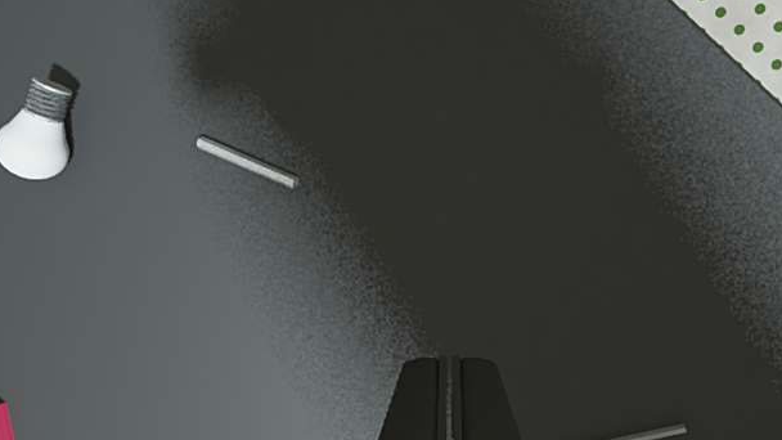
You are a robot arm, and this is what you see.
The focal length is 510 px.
Ignoring sideways offset, point <488, 167> is ahead of the fingertips along the approach axis by 11 cm.
Ignoring sideways offset, the bulb near <36, 133> is ahead of the fingertips along the approach axis by 13 cm.
Ignoring sideways offset, the driver bit near <247, 162> is ahead of the fingertips along the approach axis by 12 cm.
Ignoring sideways offset, point <444, 97> is ahead of the fingertips along the approach axis by 12 cm.
Measured left/right from the fingertips, the bulb near <36, 133> sits 17 cm to the left.
The off-center distance of the driver bit near <247, 162> from the gripper centerline is 8 cm to the left.
For alignment with point <488, 167>, the direction of travel is right.
